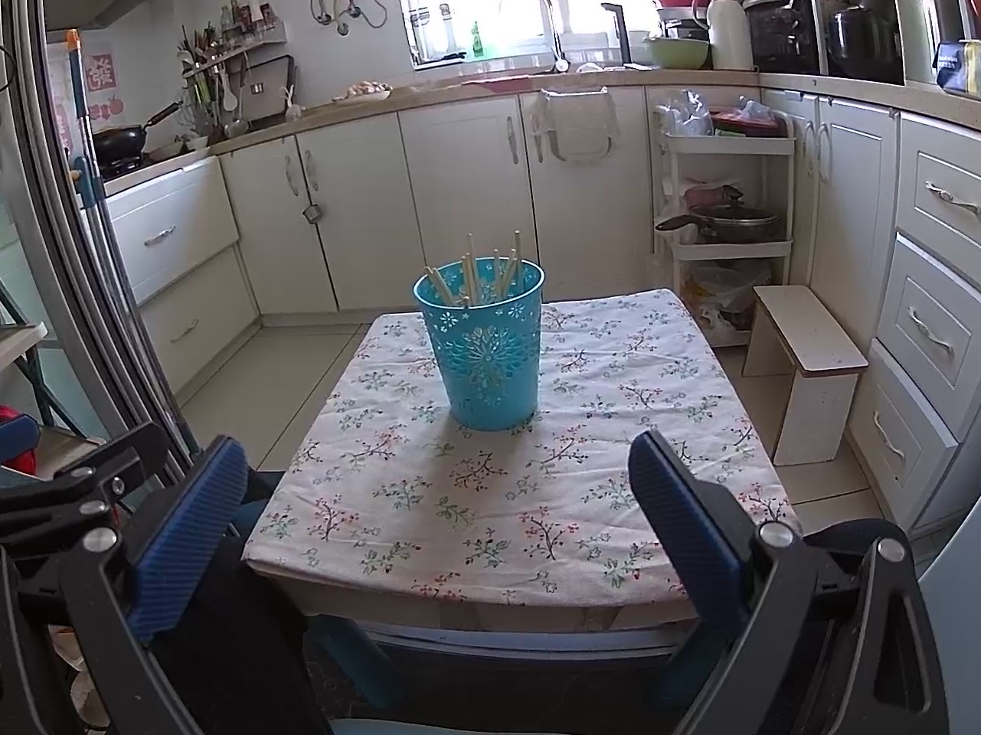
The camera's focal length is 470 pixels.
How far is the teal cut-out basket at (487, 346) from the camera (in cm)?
48.4
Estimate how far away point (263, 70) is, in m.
1.791
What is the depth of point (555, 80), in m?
1.194
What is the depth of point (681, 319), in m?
0.620
